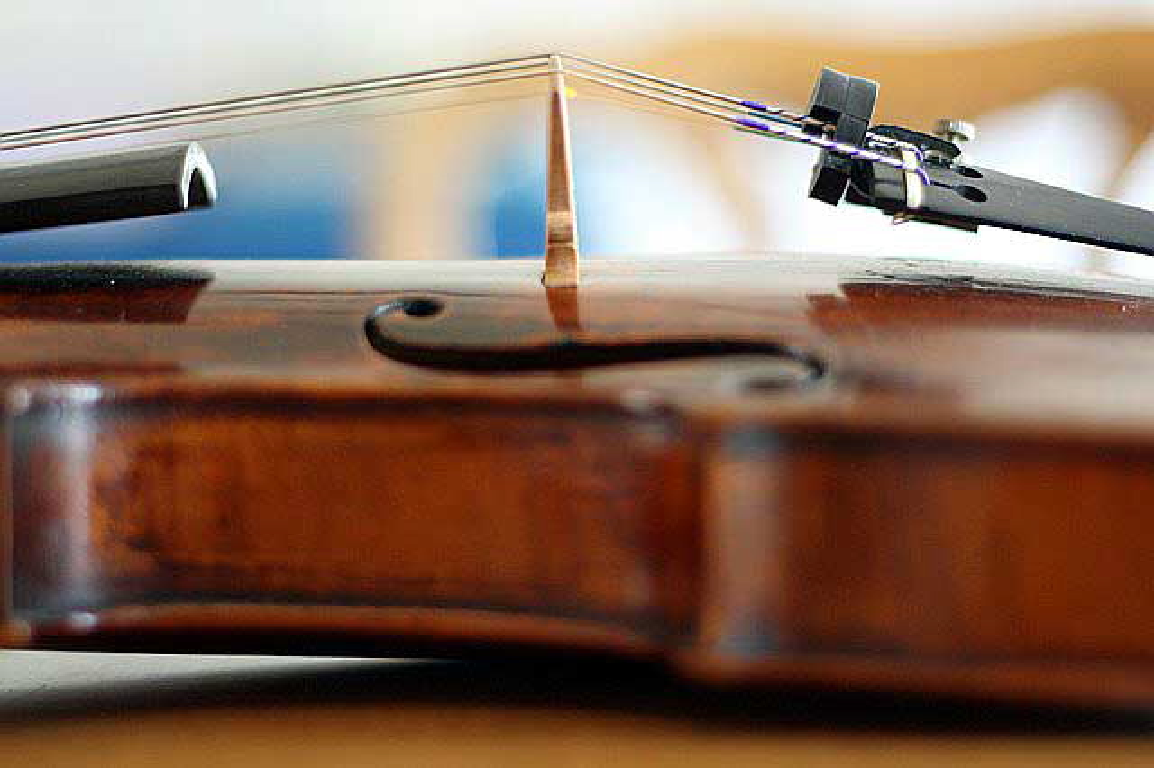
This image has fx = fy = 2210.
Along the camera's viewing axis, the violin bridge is 32.0 centimeters out.
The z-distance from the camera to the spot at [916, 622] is 25.8 centimeters.
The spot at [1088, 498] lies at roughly 25.4 centimeters from the camera.
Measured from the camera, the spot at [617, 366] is 27.6 centimeters away.
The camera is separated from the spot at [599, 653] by 27.0 centimeters.
